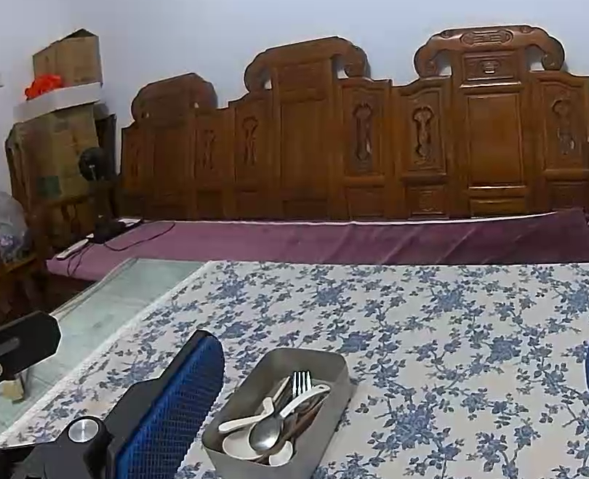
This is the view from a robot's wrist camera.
Input: What depth would a depth sensor at the camera report for the surface at (512,403)?
[a] 0.48 m
[b] 0.10 m
[c] 0.22 m
Output: [a]
Input: Going by depth from the camera, is the surface at (279,139) the nearer one relative to the surface at (576,65)?
[a] No
[b] Yes
Output: [a]
Input: What depth does the camera see the surface at (476,216) at?
[a] 2.38 m
[b] 1.41 m
Output: [b]
Input: Give the range difference of the surface at (129,139) relative to the surface at (270,148).
[a] 0.38 m
[b] 0.59 m
[c] 0.15 m
[d] 0.24 m
Output: [a]
Input: For this image, determine the depth of the surface at (305,73).
[a] 0.91 m
[b] 1.63 m
[c] 2.93 m
Output: [b]
Input: Please give distance of the surface at (270,148) from the surface at (476,216).
[a] 6.62 m
[b] 1.67 m
[c] 0.84 m
[d] 3.32 m
Output: [c]
